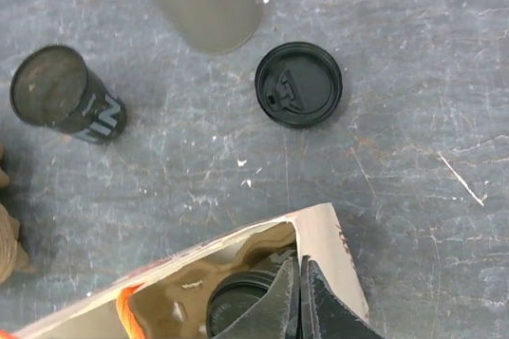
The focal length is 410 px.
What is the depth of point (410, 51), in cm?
44.4
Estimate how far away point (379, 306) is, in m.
0.403
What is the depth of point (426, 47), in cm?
44.1
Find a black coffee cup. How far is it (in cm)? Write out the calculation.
Position in the image: (63, 100)
Opposite edges: (60, 131), (82, 57)
Span in the image = sqrt((82 - 60)**2 + (131 - 57)**2) = 77 px
Physical span ~ 7.7 cm
Distance from the camera = focal length * physical span / span in the image = 410 * 7.7 / 77 = 41.0 cm
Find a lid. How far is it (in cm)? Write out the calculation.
Position in the image: (297, 78)
Opposite edges: (255, 84), (341, 84)
Span in the image = 341 - 255 = 86 px
Physical span ~ 9.1 cm
Distance from the camera = focal length * physical span / span in the image = 410 * 9.1 / 86 = 43.4 cm
